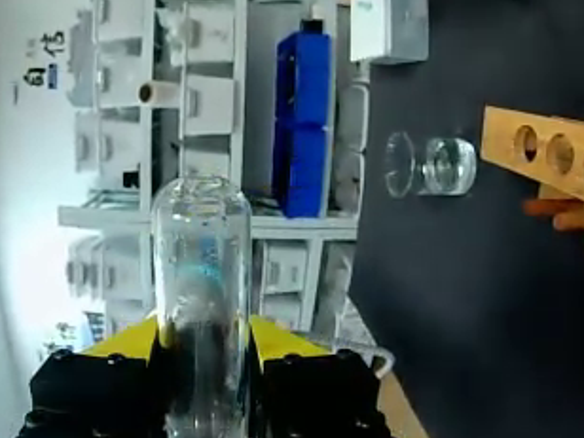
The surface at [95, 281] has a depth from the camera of 6 ft.
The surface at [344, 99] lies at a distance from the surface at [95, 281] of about 5 ft.
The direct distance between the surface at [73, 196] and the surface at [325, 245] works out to 5 ft.
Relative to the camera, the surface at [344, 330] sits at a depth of 7 ft.
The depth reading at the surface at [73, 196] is 7 ft.
